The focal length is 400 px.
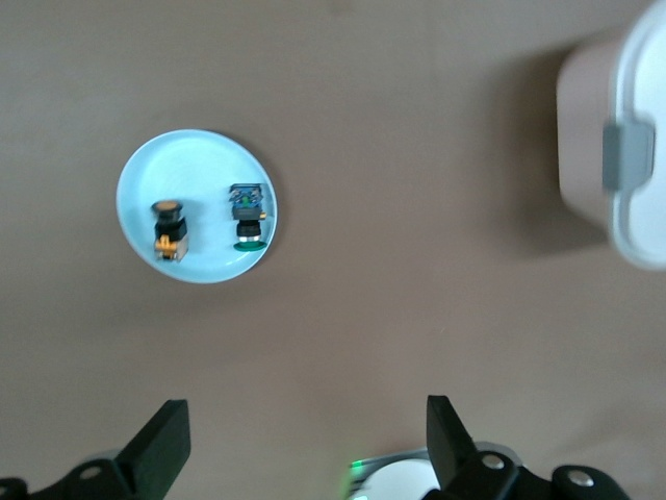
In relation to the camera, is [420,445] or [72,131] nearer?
[72,131]

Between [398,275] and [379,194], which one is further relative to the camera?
[398,275]

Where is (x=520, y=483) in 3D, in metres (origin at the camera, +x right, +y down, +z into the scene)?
(0.045, 0.056, 0.098)

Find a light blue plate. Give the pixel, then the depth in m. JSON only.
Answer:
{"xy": [199, 157], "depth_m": 0.469}

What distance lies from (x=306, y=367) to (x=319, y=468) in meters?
0.195

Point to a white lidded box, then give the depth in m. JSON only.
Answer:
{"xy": [624, 145], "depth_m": 0.338}

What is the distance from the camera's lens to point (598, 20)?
446 millimetres

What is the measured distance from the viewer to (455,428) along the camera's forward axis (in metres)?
0.124

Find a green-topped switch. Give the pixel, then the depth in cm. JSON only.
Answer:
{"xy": [249, 215], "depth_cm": 46.9}

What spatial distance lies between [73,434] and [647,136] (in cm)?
79.4

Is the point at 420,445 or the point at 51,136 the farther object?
the point at 420,445

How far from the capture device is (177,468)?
0.459ft

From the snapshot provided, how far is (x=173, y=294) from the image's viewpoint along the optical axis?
1.733 ft

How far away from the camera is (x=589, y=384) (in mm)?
621

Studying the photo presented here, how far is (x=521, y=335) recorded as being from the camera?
22.95 inches

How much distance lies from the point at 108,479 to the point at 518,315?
1.861ft

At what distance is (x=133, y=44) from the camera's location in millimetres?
427

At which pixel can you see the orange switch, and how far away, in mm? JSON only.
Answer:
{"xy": [169, 228], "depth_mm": 463}

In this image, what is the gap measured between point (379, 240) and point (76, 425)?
20.51 inches

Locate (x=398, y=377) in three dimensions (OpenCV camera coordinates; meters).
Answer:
(0.091, 0.182, 0.595)

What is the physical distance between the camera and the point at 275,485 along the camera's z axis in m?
0.654
